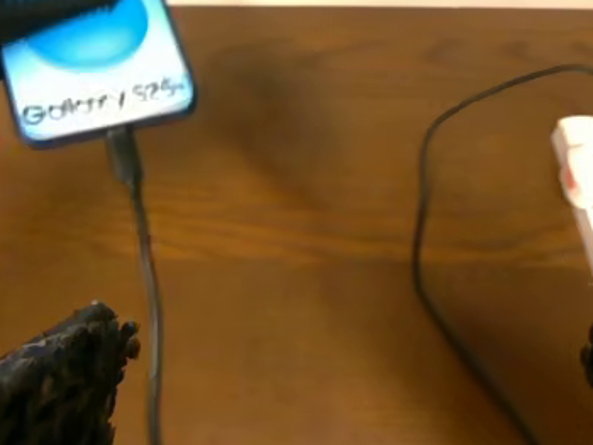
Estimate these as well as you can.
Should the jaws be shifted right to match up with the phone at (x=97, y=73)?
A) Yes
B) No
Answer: B)
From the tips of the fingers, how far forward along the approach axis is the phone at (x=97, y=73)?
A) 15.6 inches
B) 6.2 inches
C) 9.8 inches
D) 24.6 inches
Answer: B)
